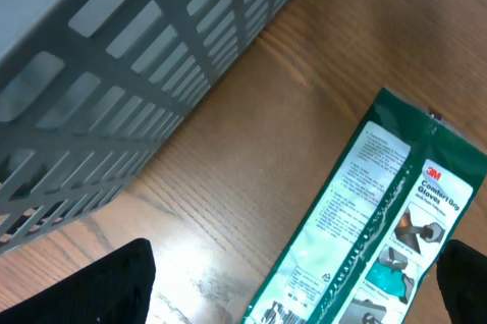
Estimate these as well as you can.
Q: Could you work out how far sideways the hand needs to shift to line up with the grey basket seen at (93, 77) (centimetres)?
A: 7.6 centimeters left
Q: how much further does the gripper need to advance to be level with the grey basket
Measure in centimetres.
A: 5.2 centimeters
